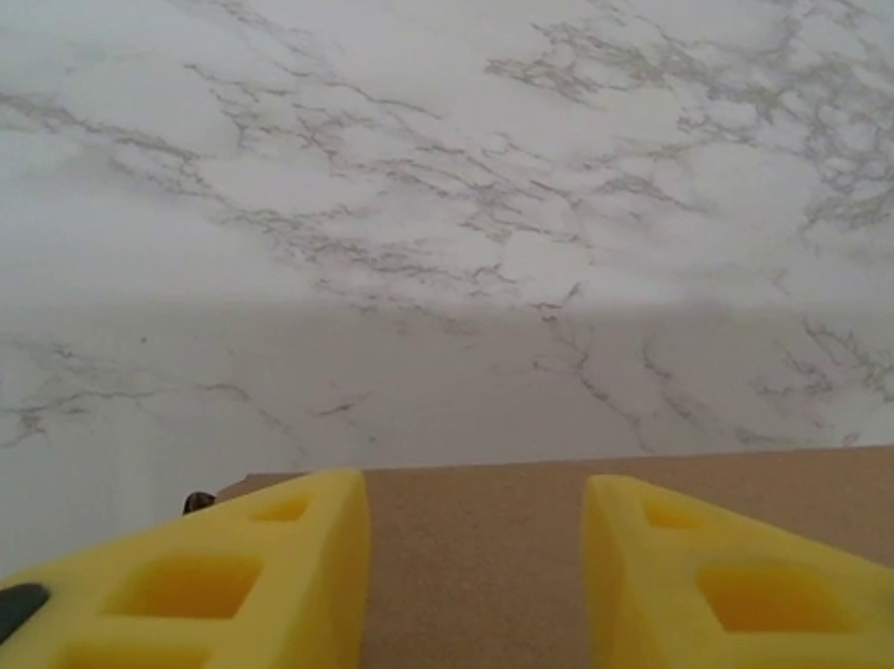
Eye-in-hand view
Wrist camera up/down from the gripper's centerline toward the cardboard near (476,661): down
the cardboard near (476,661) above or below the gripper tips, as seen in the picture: below
